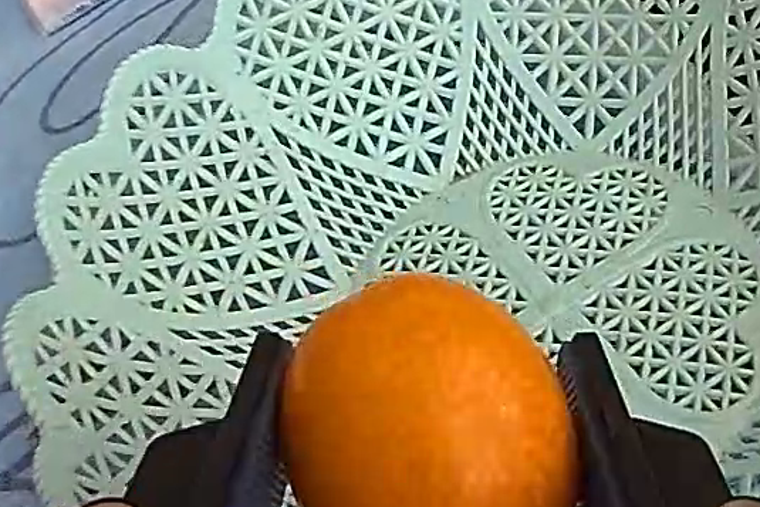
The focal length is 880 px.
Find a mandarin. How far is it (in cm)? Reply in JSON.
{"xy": [425, 418], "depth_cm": 9.3}
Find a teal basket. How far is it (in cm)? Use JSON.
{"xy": [740, 149], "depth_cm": 21.7}
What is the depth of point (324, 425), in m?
0.096
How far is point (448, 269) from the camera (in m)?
0.216
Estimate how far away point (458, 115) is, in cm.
24.6
